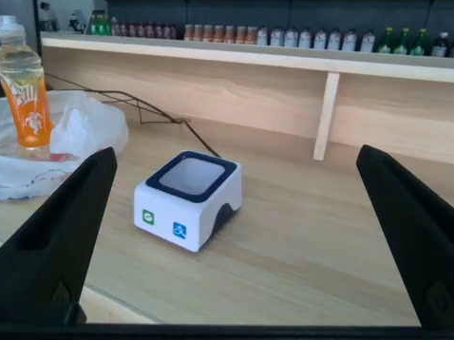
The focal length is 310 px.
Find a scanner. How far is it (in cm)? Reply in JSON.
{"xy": [189, 200], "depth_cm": 33.4}
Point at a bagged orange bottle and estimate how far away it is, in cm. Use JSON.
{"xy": [23, 87], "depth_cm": 51.2}
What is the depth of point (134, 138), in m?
0.641
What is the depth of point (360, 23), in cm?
189.7
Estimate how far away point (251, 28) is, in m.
2.004
